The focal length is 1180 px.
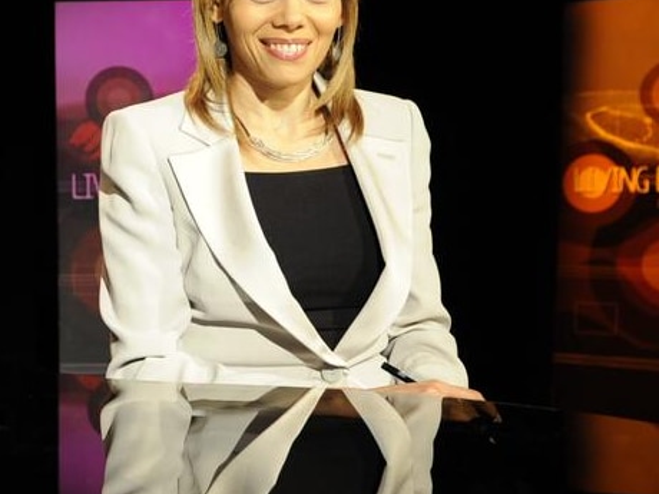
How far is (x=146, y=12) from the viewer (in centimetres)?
531

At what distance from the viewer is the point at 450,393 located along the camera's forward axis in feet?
5.50

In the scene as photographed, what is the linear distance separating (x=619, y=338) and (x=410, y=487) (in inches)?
165

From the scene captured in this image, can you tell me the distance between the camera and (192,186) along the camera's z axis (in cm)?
175

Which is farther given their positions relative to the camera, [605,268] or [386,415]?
[605,268]

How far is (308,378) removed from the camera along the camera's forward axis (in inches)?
69.6

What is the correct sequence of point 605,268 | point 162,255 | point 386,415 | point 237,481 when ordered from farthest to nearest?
point 605,268 → point 162,255 → point 386,415 → point 237,481

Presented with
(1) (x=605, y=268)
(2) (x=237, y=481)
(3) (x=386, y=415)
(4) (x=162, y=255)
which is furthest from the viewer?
(1) (x=605, y=268)

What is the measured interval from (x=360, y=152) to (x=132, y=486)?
953mm

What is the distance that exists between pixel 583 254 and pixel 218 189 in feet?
11.5

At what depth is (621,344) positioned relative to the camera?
5.04 m

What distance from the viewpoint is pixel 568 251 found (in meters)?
5.08

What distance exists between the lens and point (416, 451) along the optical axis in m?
1.18

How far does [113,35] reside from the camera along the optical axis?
5318 mm

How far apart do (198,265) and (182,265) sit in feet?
0.12

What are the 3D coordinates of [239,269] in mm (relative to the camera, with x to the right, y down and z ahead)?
(-132, 34, 1733)

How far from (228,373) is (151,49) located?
381 cm

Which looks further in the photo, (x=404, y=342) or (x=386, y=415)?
(x=404, y=342)

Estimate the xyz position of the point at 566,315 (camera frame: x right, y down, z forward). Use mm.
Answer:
(1008, 292, 5110)

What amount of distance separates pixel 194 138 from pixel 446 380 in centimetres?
53

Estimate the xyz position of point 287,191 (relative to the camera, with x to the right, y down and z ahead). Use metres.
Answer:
(-0.07, -0.09, 1.85)

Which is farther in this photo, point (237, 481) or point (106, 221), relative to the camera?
point (106, 221)

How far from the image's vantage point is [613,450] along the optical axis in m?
1.25
